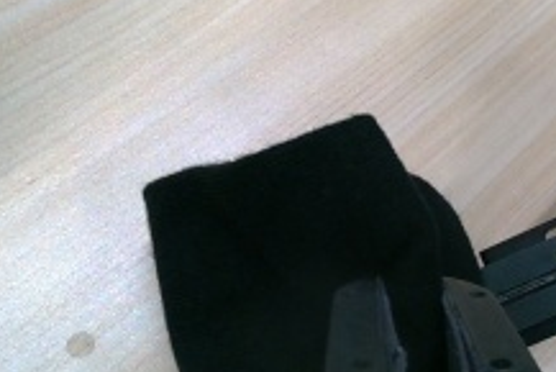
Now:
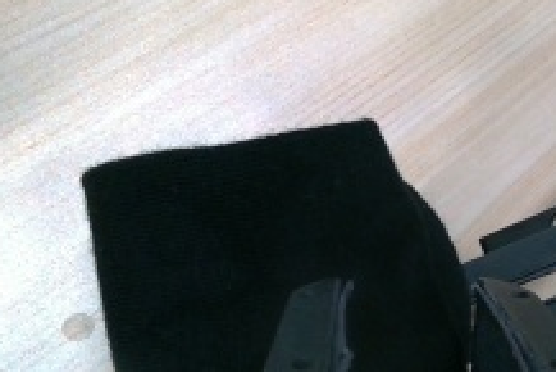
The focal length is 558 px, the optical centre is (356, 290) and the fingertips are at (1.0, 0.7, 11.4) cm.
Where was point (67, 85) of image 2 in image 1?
[61, 124]
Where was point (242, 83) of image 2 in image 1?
[222, 111]
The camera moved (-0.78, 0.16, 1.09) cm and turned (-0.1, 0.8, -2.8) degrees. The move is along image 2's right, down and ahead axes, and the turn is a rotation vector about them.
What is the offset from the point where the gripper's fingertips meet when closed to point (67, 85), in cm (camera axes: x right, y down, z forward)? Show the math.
Match in image 1: (61, 124)
Lens distortion: small
With the camera's turn undone = (61, 124) rotated by (0.1, -0.8, 2.8) degrees = (59, 107)
Parallax in y = 107 - 85 = 22 px
Pixels from centre = 107 - 290 = -183 px
Depth = (focal length × move down - pixels from centre × move ahead) / parallax = (558 × 0.16 - (-183) × 1.09) / 22 = (89.28 - (-199.47)) / 22 = 288.75 / 22 = 13.1 cm
Right of the camera = (x - centre x) × depth / focal length = (67 - 356) × 13.1 / 558 = -6.8 cm
Down from the camera = (y - centre y) × depth / focal length = (85 - 290) × 13.1 / 558 = -4.8 cm
Offset = (right, down, depth) - fingertips = (-6.8, -4.8, 13.1) - (1.0, 0.7, 11.4) = (-7.8, -5.5, 1.7) cm
Between the fingers? no
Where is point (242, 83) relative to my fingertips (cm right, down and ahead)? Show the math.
Match in image 1: (222, 111)
Lens distortion: small
With the camera's turn undone = (222, 111) rotated by (0.1, -0.8, 2.8) degrees = (223, 103)
Parallax in y = 103 - 83 = 20 px
Pixels from centre = 103 - 290 = -187 px
Depth = (focal length × move down - pixels from centre × move ahead) / parallax = (558 × 0.16 - (-187) × 1.09) / 20 = (89.28 - (-203.83)) / 20 = 293.11 / 20 = 14.7 cm
Right of the camera = (x - centre x) × depth / focal length = (242 - 356) × 14.7 / 558 = -3.0 cm
Down from the camera = (y - centre y) × depth / focal length = (83 - 290) × 14.7 / 558 = -5.5 cm
Offset = (right, down, depth) - fingertips = (-3.0, -5.5, 14.7) - (1.0, 0.7, 11.4) = (-4.0, -6.2, 3.3) cm
Between the fingers? no
